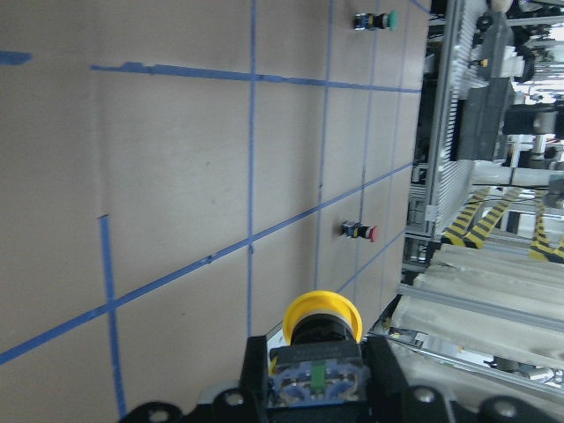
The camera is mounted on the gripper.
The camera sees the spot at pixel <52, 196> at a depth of 349 millimeters.
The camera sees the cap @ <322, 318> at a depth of 185 millimeters.
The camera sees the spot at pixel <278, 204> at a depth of 671 millimeters.
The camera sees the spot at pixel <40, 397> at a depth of 368 millimeters.
